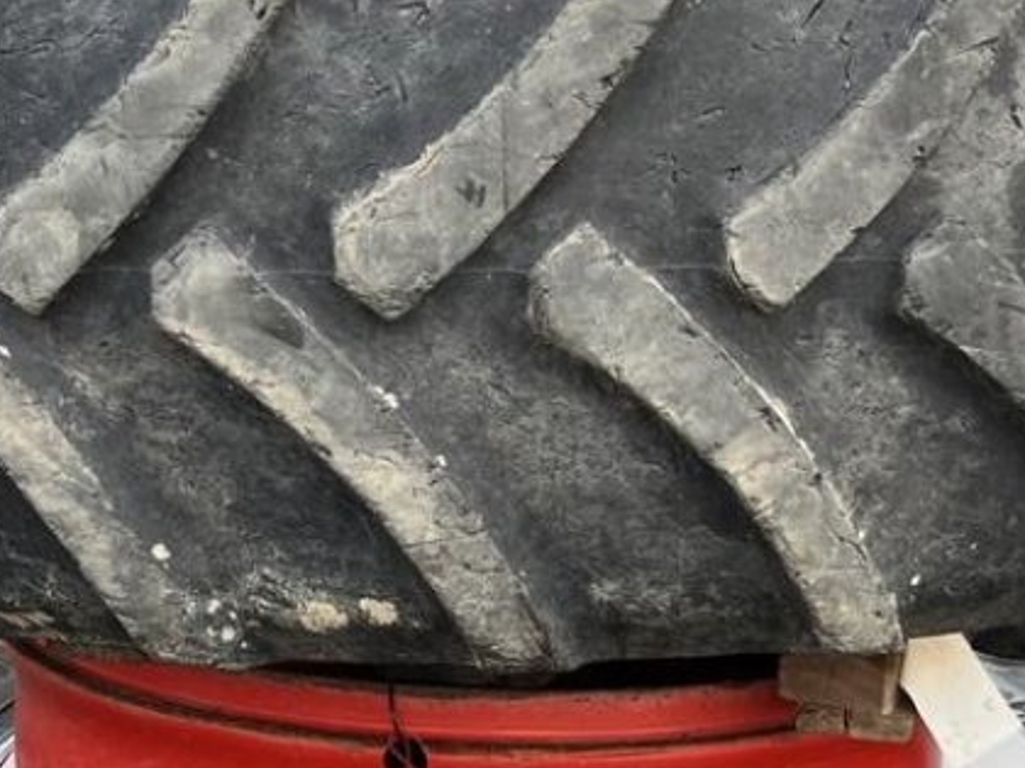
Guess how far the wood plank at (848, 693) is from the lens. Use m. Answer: The camera sees the wood plank at (848, 693) at a depth of 2.44 metres.
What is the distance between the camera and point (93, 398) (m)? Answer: Point (93, 398) lies at roughly 2.07 metres from the camera.
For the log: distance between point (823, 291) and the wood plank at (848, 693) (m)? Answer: A straight line from point (823, 291) to the wood plank at (848, 693) would be 0.54 metres long.
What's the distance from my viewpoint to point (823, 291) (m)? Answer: In camera coordinates, point (823, 291) has a depth of 2.02 metres.
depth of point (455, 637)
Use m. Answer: Looking through the camera, point (455, 637) is about 2.09 metres away.
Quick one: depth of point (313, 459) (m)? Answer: Looking through the camera, point (313, 459) is about 2.04 metres away.
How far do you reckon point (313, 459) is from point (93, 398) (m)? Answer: In the real scene, point (313, 459) and point (93, 398) are separated by 0.17 metres, point to point.
